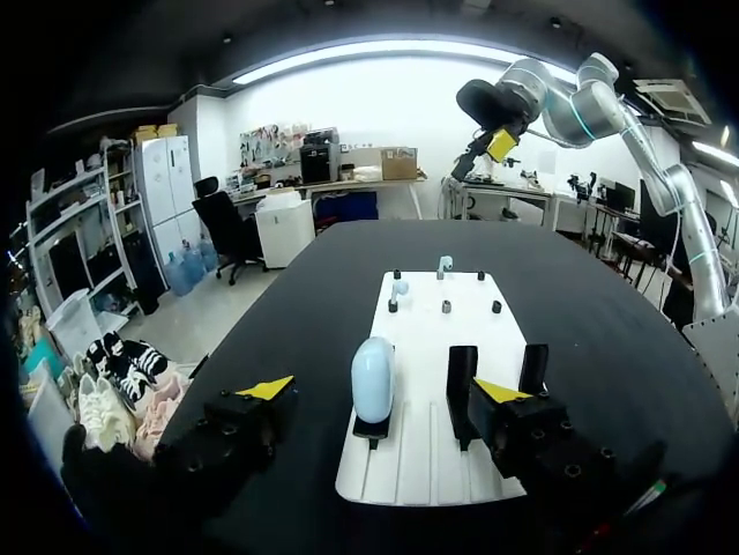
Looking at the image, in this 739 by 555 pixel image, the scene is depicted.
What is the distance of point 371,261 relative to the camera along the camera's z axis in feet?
1.38

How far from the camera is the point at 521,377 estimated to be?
0.16 meters

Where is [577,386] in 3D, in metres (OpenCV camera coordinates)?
(0.179, 0.089, 0.163)

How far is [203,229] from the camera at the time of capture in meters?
2.60

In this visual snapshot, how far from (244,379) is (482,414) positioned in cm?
21.3

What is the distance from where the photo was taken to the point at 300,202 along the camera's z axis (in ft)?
6.82

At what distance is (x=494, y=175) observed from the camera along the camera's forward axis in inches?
91.03

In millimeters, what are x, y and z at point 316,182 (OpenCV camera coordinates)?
(-783, -1229, 2479)

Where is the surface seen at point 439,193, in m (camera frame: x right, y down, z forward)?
(0.660, -1.217, 2.829)

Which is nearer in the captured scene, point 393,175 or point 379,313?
point 379,313

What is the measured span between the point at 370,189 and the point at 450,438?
3.01m

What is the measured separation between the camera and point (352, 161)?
106.49 inches

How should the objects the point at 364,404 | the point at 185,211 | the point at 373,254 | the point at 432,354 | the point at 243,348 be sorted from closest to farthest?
the point at 364,404
the point at 432,354
the point at 243,348
the point at 373,254
the point at 185,211

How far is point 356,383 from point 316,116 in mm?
3401

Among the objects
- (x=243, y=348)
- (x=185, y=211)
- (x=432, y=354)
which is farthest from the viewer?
(x=185, y=211)

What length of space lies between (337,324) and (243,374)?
12.0cm

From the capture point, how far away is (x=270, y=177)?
2872 mm

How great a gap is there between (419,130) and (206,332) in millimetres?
3049

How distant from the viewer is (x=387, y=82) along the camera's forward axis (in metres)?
2.21

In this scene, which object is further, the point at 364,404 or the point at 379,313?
the point at 379,313

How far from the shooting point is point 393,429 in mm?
150

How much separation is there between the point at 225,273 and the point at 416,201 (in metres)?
2.35

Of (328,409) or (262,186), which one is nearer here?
(328,409)
